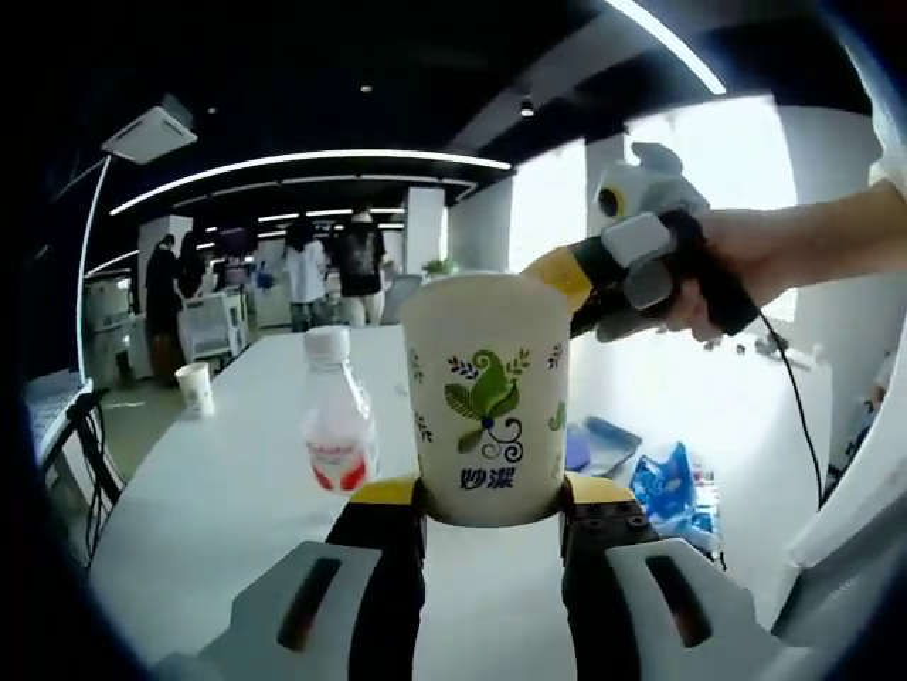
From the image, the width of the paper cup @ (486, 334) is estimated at 4.7 centimetres.
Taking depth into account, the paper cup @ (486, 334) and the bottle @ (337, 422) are 14.4 centimetres apart.
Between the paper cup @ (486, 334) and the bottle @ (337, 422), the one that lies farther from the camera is the bottle.
